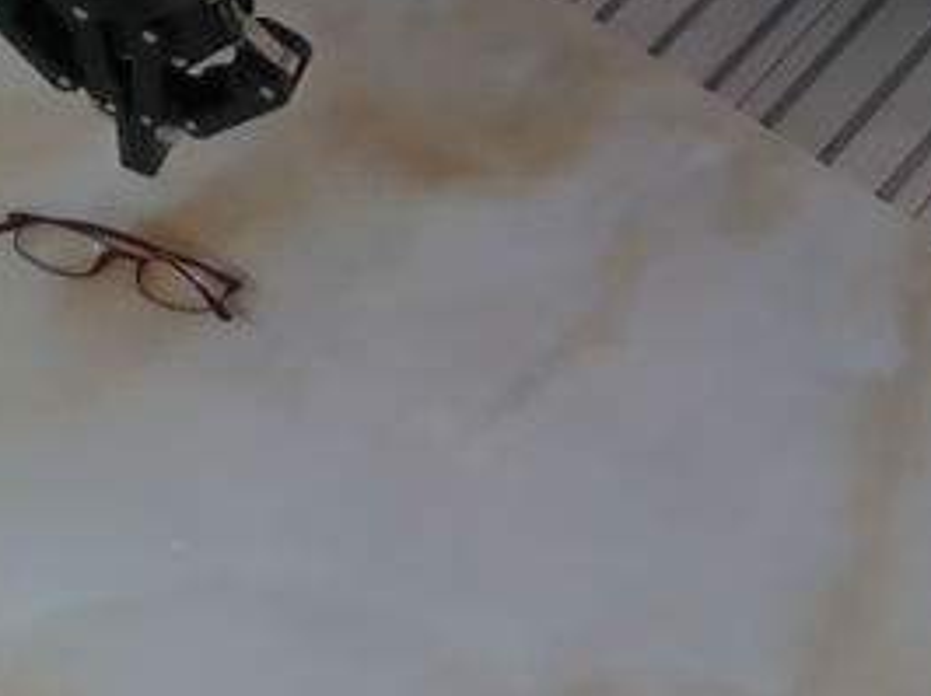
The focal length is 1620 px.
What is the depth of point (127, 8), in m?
0.53
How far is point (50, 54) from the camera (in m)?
0.60
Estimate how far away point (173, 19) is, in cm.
56.1
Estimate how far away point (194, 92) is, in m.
0.61
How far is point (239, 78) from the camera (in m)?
0.58
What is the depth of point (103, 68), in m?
0.59
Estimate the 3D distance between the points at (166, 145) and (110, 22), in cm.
7.2
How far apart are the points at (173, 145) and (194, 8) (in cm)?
9.6
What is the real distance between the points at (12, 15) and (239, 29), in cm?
9.0
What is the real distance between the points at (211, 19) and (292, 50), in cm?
3.6
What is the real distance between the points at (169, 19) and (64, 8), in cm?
3.7
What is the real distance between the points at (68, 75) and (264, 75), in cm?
8.6
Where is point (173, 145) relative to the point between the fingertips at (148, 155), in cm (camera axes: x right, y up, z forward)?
1.4, 0.3, -1.9
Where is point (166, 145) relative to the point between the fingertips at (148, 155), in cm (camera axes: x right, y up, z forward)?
1.2, 0.3, -2.2
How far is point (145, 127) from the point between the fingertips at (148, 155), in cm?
3.7
